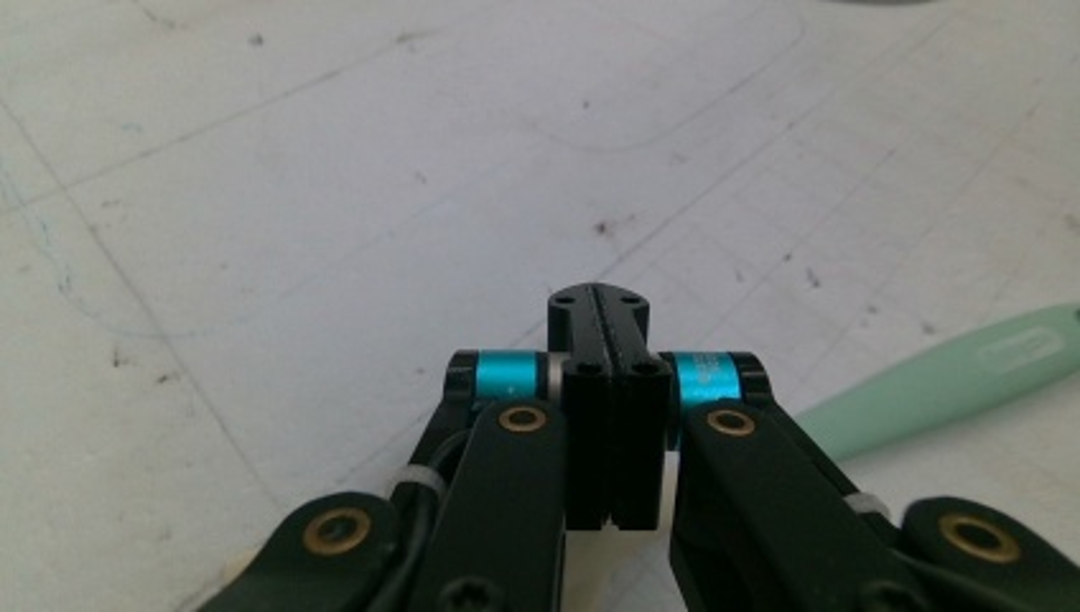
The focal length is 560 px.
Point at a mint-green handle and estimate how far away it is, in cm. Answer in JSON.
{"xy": [1015, 355], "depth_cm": 13.7}
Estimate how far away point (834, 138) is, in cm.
18.8
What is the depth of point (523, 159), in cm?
17.5
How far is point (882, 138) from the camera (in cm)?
18.9
